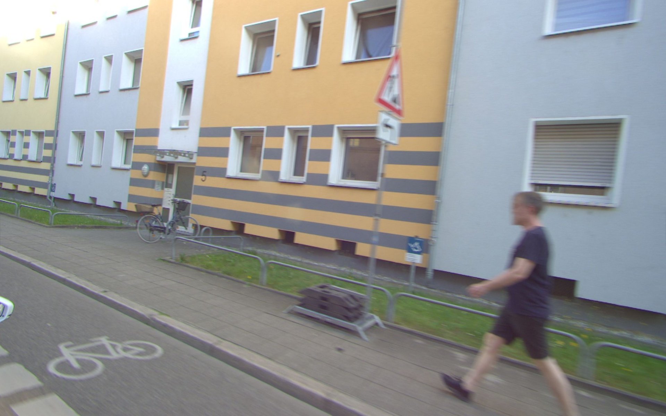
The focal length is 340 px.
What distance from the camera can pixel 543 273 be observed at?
8.39ft

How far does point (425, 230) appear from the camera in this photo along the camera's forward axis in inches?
270

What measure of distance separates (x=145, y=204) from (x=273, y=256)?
5.93m

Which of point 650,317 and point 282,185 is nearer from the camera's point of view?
point 650,317

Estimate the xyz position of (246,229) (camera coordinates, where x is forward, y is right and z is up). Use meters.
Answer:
(9.19, -2.35, -0.32)

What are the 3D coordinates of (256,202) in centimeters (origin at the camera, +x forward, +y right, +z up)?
(905, -206, 38)

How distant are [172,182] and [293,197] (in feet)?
17.6

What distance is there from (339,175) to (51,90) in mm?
16079

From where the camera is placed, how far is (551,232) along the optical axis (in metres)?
2.58

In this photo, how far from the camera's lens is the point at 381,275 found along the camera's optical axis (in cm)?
741

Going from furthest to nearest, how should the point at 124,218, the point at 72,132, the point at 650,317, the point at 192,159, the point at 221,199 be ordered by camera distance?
the point at 72,132
the point at 124,218
the point at 192,159
the point at 221,199
the point at 650,317

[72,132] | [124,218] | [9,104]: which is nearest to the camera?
[124,218]

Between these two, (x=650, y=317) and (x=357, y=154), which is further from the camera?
(x=357, y=154)

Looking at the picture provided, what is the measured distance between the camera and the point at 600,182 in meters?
5.63

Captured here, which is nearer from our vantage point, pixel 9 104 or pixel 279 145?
pixel 279 145

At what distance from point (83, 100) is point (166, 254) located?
34.5 feet

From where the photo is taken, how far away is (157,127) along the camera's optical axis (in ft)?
37.2

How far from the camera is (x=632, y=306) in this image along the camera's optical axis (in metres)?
5.12

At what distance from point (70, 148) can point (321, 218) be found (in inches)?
500

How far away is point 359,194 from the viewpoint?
24.9 ft

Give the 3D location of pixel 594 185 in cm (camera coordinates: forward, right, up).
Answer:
(567, 430, 51)

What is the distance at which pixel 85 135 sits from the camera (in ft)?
44.6

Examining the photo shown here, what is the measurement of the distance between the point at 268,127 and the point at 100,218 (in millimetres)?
8347
